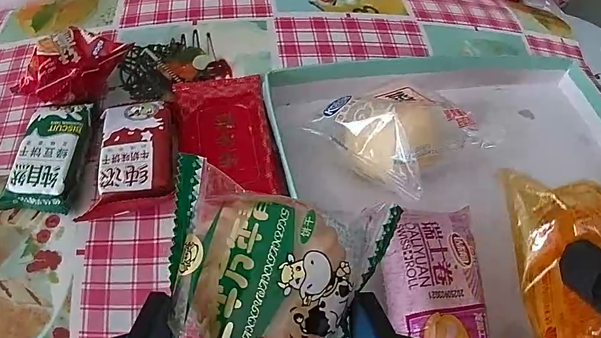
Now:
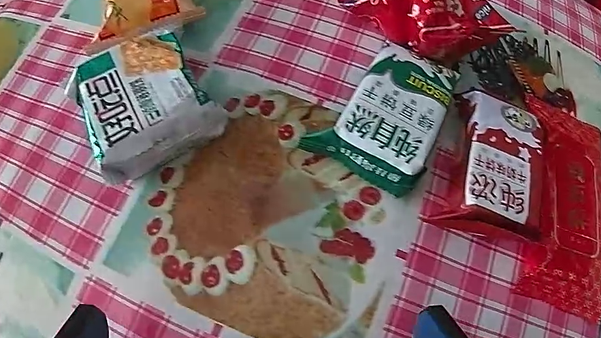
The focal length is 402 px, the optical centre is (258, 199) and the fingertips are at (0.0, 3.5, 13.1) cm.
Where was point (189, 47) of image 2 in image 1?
out of view
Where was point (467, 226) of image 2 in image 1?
[112, 210]
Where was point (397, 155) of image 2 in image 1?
[45, 185]
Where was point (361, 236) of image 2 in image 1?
[50, 252]
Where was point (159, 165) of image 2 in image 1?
out of view
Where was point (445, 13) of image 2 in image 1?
[60, 68]
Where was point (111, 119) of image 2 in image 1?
out of view
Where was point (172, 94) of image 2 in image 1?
out of view
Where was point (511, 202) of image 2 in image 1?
[135, 177]
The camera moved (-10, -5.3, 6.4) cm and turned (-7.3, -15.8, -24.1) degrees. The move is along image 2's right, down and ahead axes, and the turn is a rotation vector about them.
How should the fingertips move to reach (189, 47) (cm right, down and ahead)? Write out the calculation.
Match in image 1: out of view, so can't triangulate
Depth ~ 21.2 cm
Right of the camera ~ -3.9 cm
Down from the camera ~ -8.5 cm
From the fingertips = (right, down, depth) - fingertips = (-3.9, -8.5, 21.2) - (0.0, 3.5, 13.1) = (-3.9, -12.0, 8.1) cm
If I closed now, would that point be between the fingertips? no
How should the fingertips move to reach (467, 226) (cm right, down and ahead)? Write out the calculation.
Match in image 1: (112, 210)
Lens distortion: too large to triangulate
Depth ~ 14.8 cm
Right of the camera ~ 8.5 cm
Down from the camera ~ 1.1 cm
From the fingertips = (right, down, depth) - fingertips = (8.5, 1.1, 14.8) - (0.0, 3.5, 13.1) = (8.5, -2.4, 1.7) cm
If I closed now, would that point be between the fingertips? no
